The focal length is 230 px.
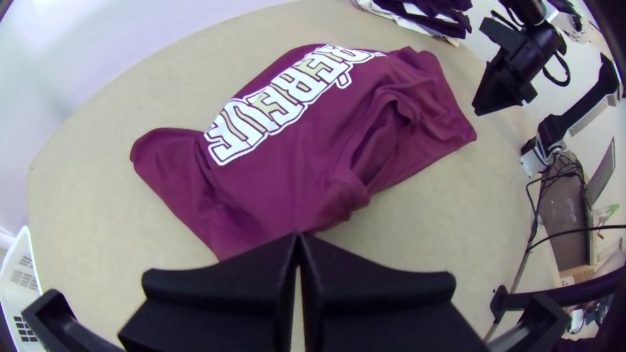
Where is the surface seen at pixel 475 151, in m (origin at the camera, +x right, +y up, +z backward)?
(0.315, 0.051, -0.303)

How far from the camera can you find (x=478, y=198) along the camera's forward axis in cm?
26.7

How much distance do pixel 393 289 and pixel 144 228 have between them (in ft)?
0.881

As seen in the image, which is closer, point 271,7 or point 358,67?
point 358,67

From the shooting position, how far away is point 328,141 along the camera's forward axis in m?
0.226

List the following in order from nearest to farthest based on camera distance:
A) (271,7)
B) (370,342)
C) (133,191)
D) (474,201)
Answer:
(370,342)
(133,191)
(474,201)
(271,7)

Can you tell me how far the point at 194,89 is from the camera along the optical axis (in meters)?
0.299

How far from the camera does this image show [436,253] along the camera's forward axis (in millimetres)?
232

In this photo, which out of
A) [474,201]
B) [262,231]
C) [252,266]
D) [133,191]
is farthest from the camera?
[474,201]

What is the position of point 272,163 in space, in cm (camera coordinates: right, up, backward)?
(-2.5, 1.6, -22.3)

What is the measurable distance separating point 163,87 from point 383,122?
0.336 m

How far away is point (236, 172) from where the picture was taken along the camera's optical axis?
0.216 m

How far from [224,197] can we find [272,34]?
33.4cm

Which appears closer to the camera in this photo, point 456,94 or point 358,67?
point 358,67

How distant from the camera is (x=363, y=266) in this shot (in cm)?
6.2

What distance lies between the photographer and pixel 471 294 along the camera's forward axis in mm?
210

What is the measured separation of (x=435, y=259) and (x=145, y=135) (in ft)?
1.278

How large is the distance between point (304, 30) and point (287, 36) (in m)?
0.044

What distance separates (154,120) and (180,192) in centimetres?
13.7

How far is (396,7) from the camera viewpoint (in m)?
0.406

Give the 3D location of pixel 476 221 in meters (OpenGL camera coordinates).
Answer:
(0.268, -0.062, -0.252)

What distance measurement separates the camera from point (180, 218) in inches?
8.75

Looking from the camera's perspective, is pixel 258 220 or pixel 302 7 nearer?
pixel 258 220
